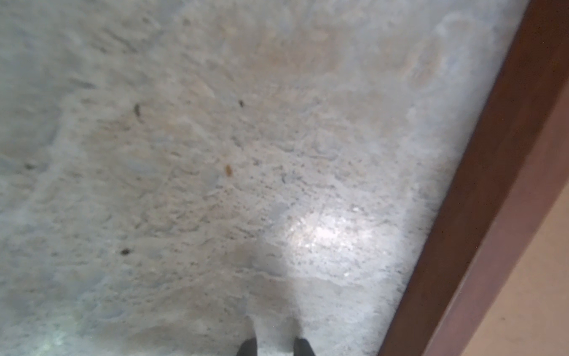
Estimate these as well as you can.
Operator: What is the distance between the camera and the point at 252,215? Report lengths in cm. Leave out the unit.
Robot: 7.2
Operator: From this vantage point, how far off is the point at 146,224? Report lengths in cm. Leave out the unit.
Robot: 6.7
Operator: Now find how far the point at 473,126 is from the point at 351,251. Report lengths in cm. Leave out the unit.
Robot: 4.5
Operator: Camera distance of the point at 355,101? Report lengths in cm. Leave out the unit.
Robot: 6.5
Operator: How far does the camera sit from the point at 351,251? Report lengths in cm. Leave out the unit.
Robot: 8.3
Operator: How far away does the point at 315,246 sit from the point where this was shot? Report lengths in cm. Leave out the unit.
Robot: 7.9
